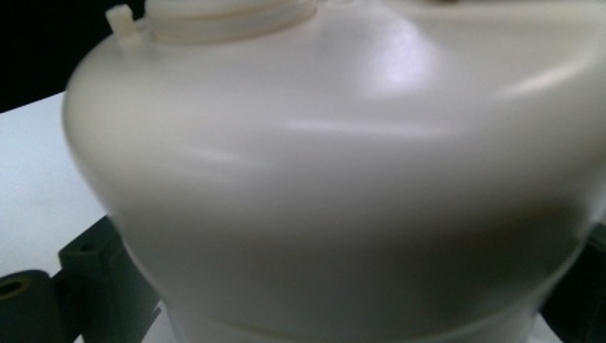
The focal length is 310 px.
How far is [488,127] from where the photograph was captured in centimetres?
21.6

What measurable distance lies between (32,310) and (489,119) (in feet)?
0.833

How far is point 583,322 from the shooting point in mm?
63

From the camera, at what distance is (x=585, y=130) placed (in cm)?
21.6

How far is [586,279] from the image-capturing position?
61mm

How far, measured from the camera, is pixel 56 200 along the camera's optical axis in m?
0.199

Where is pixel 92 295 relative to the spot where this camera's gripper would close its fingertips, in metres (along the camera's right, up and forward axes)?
(-0.049, -0.017, -0.054)

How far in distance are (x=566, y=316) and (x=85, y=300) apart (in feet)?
0.323

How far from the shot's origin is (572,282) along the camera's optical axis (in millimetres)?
63

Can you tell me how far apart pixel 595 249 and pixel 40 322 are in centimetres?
10.2

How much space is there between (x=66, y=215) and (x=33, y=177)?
0.197 ft

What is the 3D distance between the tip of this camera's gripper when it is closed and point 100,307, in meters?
0.074

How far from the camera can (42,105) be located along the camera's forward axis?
0.322 metres

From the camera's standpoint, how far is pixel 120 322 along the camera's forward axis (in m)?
0.062

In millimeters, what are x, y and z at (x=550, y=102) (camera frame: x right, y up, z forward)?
(189, 53, 235)

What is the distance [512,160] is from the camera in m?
0.199

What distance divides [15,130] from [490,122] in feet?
1.308

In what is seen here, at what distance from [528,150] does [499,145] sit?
0.062ft

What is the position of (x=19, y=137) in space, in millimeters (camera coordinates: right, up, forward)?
(-245, 29, 267)

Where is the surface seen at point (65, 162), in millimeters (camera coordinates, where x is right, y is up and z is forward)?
(-179, 7, 233)
